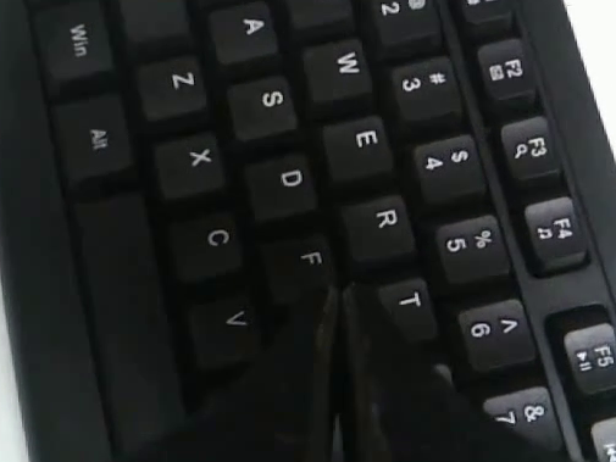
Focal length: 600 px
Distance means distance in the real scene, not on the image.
What is the distance between the point at 384,81 and the point at 9,400, measured point to point? No need to be exact.
11cm
I'd like the distance from the camera to the point at 105,241. No need to be exact.
13cm
The point at 475,312 is how far from the point at 105,241? No need to be exact.
8cm
Is the point at 9,400 more distant from the camera than 7cm?
yes
Measure the straight-line distance from the point at 517,143 to the point at 32,304. No need to be exact.
11cm
